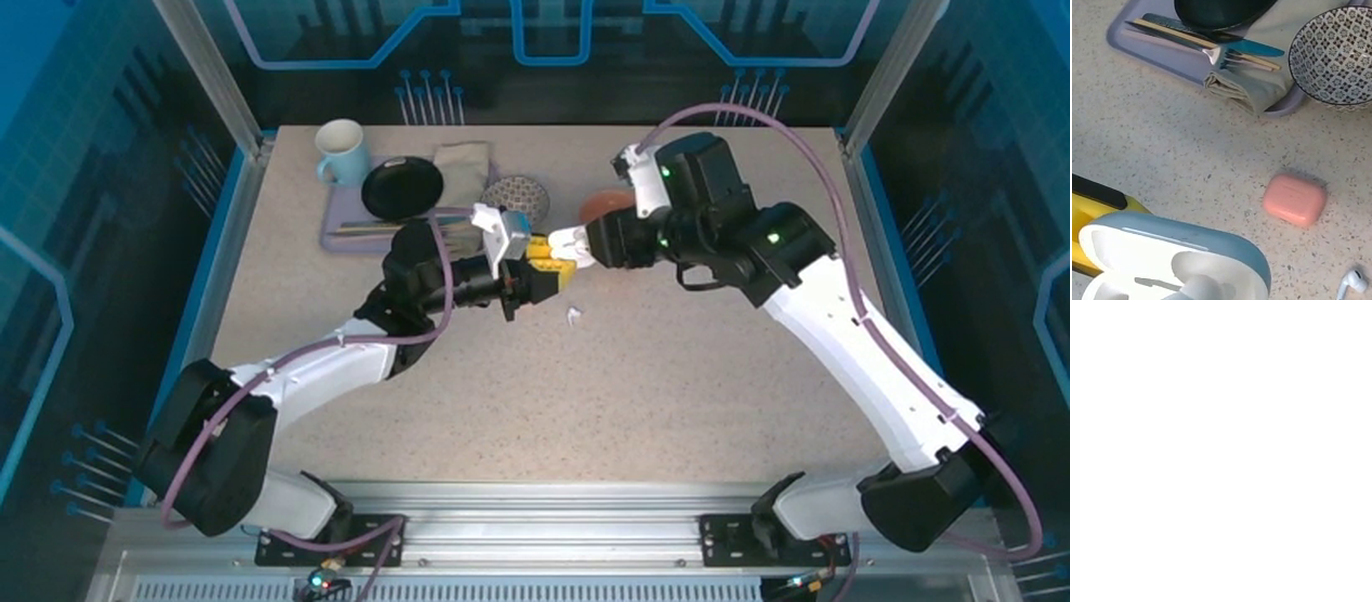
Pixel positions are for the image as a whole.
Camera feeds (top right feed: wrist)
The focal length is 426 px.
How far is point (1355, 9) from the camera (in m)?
0.43
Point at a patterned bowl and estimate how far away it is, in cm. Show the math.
Location: (1349, 54)
Opposite edges: (1349, 6), (1349, 106)
Size in pixels = 106 - 6 = 100 px
Physical size ≈ 10.1 cm
Depth = focal length × physical size / size in pixels = 426 × 10.1 / 100 = 43.0 cm
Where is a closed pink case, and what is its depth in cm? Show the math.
Location: (1294, 198)
Opposite edges: (1267, 188), (1321, 210)
Size in pixels = √((1321 - 1267)² + (210 - 188)²) = 58 px
Physical size ≈ 5.8 cm
Depth = focal length × physical size / size in pixels = 426 × 5.8 / 58 = 42.6 cm
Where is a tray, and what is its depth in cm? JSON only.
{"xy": [1147, 47], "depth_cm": 55.6}
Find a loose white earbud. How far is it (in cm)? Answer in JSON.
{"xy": [1352, 282], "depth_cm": 38.0}
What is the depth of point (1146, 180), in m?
0.48
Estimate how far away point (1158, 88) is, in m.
0.53
